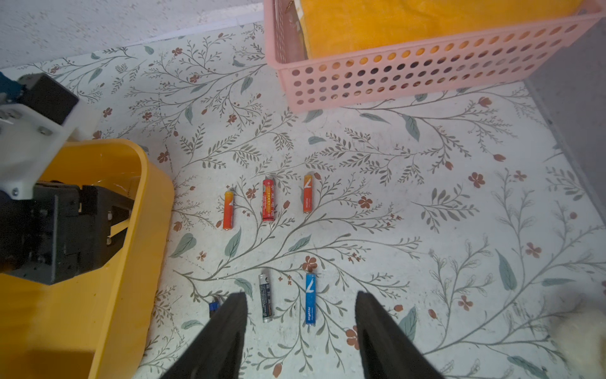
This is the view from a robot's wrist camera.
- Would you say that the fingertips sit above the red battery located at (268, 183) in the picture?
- No
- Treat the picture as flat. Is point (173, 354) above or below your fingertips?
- Below
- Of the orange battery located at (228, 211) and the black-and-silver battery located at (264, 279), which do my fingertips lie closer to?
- The black-and-silver battery
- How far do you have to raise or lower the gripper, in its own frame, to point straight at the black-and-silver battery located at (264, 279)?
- Down: 9.5 cm
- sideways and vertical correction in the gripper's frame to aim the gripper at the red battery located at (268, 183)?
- Left: 4.0 cm / down: 2.4 cm
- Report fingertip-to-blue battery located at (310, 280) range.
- 13.1 cm
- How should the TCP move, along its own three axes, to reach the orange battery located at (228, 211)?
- Left: 8.8 cm / down: 5.1 cm / forward: 15.1 cm
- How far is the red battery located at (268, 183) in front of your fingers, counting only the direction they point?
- 16.7 cm
